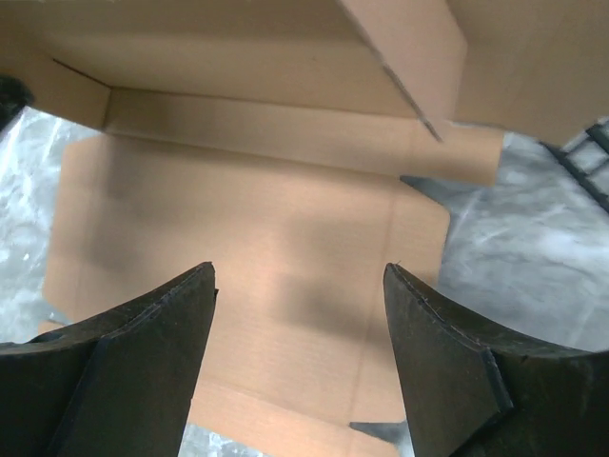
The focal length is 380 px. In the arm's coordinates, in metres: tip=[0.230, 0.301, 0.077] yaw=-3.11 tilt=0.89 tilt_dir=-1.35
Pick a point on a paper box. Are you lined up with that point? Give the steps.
Paper box: at (263, 123)
Where the gripper would land if lowered vertically: (330, 258)
Offset right in the image ≈ -0.039 m
Offset up in the image ≈ 0.078 m
Image right, in the arm's axes = (cos(yaw), sin(yaw)) = (cos(-3.11), sin(-3.11)) = (-1.000, -0.032)
Image up, in the arm's axes = (-sin(yaw), cos(yaw)) = (0.032, -1.000)
Move = offset right × image right + offset up × image up = -0.039 × (-1.000, -0.032) + 0.078 × (0.032, -1.000) = (0.041, -0.077) m
Target = tip + move = (0.230, 0.301) + (0.041, -0.077) = (0.271, 0.224) m
Distance to move = √(0.041² + (-0.077)²) = 0.087 m
Lined up (within 0.02 m)? 0.087 ≥ 0.02, so no
